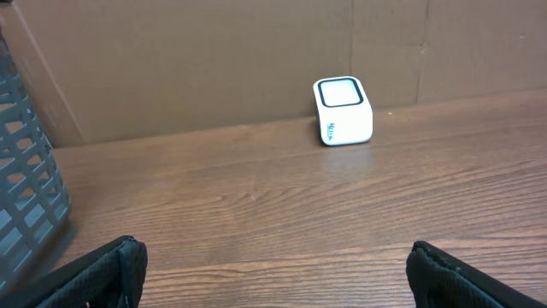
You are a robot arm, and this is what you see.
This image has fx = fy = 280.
<question>By how much should the gripper move forward to bring its tips level with the scanner located at column 342, row 110?</question>
<answer>roughly 386 millimeters</answer>
<question>How far should you strafe to line up with the scanner located at column 342, row 110?</question>
<answer>right by 114 millimeters</answer>
